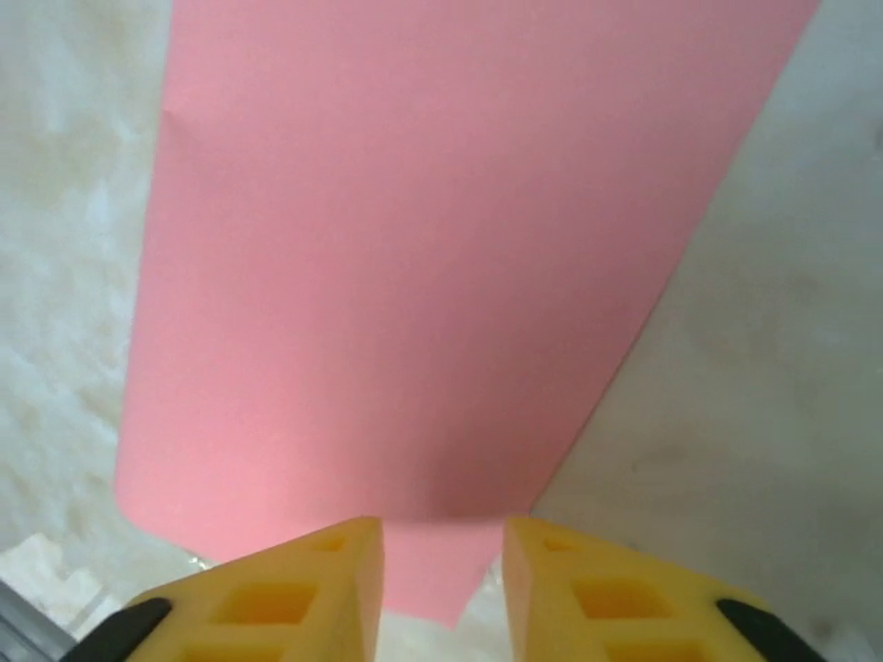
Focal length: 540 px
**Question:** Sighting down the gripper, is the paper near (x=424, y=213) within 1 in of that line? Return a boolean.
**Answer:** false

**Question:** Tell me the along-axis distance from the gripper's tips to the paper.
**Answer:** 1.0 in

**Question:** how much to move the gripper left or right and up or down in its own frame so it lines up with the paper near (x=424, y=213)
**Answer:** left by 0.1 in, up by 2.0 in

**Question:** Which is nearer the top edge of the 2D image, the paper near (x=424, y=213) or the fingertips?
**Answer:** the paper near (x=424, y=213)

